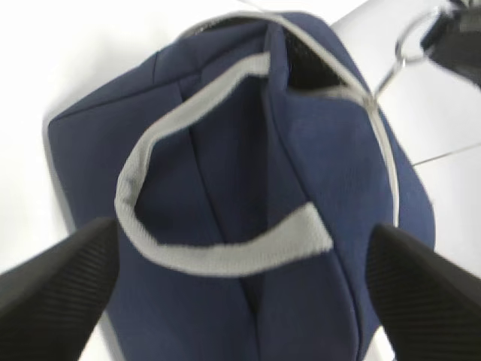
<question>What about the bag @ (x=248, y=211), within 6.7 centimetres of the jaw tips?
a. Yes b. No</question>
<answer>b.</answer>
